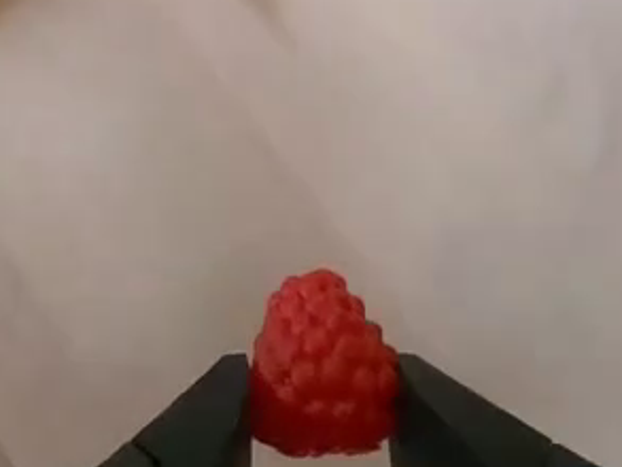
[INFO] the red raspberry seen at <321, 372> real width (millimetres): 21
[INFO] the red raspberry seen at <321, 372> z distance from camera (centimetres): 9.6
